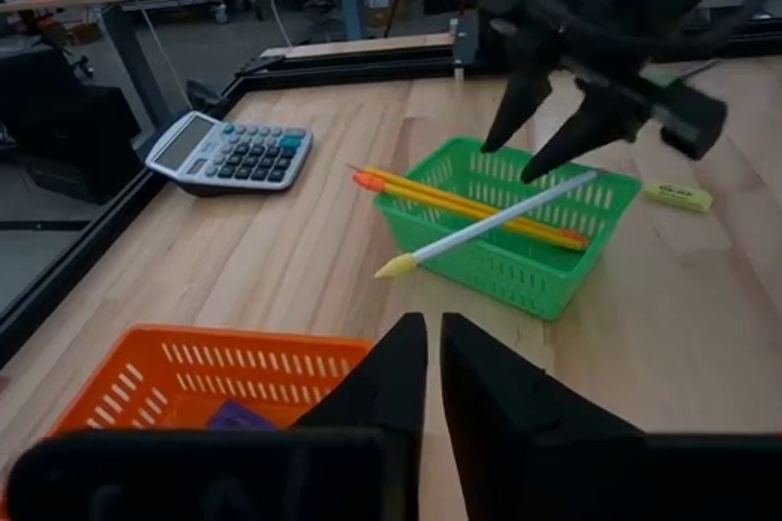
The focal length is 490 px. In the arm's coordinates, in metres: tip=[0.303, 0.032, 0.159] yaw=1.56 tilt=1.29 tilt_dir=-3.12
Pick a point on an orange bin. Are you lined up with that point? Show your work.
Orange bin: pixel (183, 375)
Going straight down, the gripper lands: below the picture
Gap right in the picture: about -0.158 m
Gap up in the picture: about 0.117 m
Picture right, in the arm's axes = (cos(yaw), sin(yaw)) = (cos(1.56), sin(1.56)) = (0.011, 1.000)
Picture up, in the arm's axes = (-sin(yaw), cos(yaw)) = (-1.000, 0.011)
Move = gap right * picture right + gap up * picture up = -0.158 * (0.011, 1.000) + 0.117 * (-1.000, 0.011) = (-0.119, -0.157) m
New position = tip + move = (0.303, 0.032) + (-0.119, -0.157) = (0.184, -0.125) m
Length of the move = sqrt((-0.119)^2 + (-0.157)^2) = 0.197 m
Lined up (within 0.02 m)? 0.197 >= 0.02, so no
